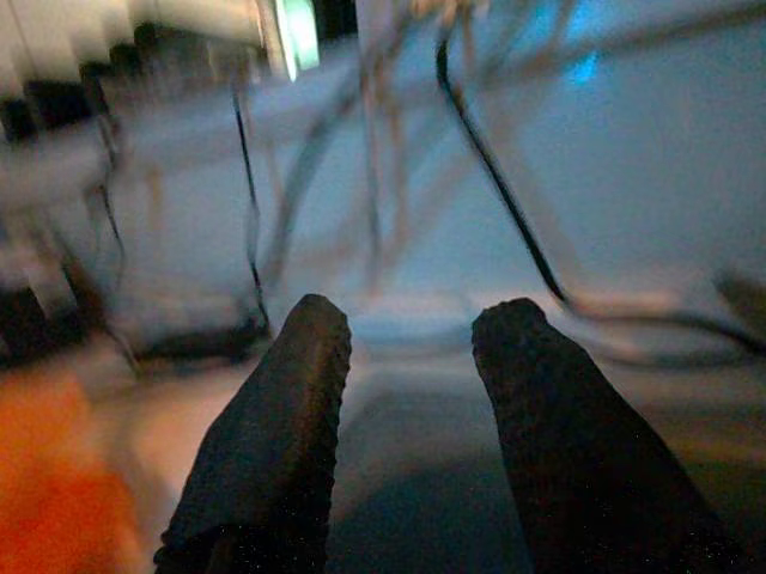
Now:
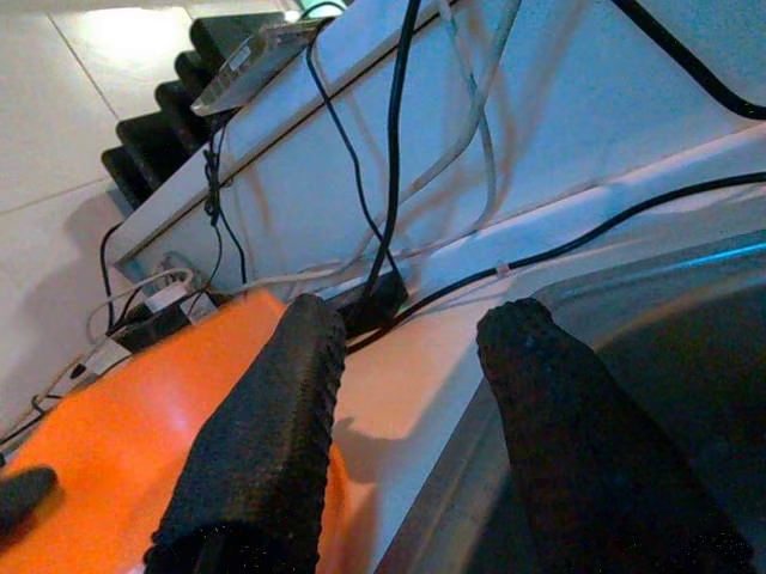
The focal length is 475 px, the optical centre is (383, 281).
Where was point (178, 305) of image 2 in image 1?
[32, 288]
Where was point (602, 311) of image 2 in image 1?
[424, 433]
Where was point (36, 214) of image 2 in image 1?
out of view
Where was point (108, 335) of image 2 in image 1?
out of view
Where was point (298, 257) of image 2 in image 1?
[180, 278]
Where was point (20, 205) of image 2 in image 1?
out of view
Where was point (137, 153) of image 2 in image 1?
[38, 114]
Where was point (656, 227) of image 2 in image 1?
hidden
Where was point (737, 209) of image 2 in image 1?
hidden
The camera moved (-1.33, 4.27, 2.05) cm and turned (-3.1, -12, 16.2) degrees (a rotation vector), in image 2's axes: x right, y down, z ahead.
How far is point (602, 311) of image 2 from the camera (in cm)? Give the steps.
In image 1: (424, 433)
Lens distortion: small
Corrected for the turn = (424, 433) rotated by (3.1, 12, -16.2) degrees = (564, 380)
Shift in y = 380 - 311 = 69 px
Pixels from centre = 380 - 281 = 99 px
Depth = (focal length · move down - pixels from centre · move ahead) / shift = (475 · 4.27 - 99 · 2.05) / 69 = (2028.25 - 202.95) / 69 = 1825.3 / 69 = 26.5 cm
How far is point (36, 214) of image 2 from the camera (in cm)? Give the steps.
In image 1: out of view, so can't triangulate
Depth ≈ 69.7 cm
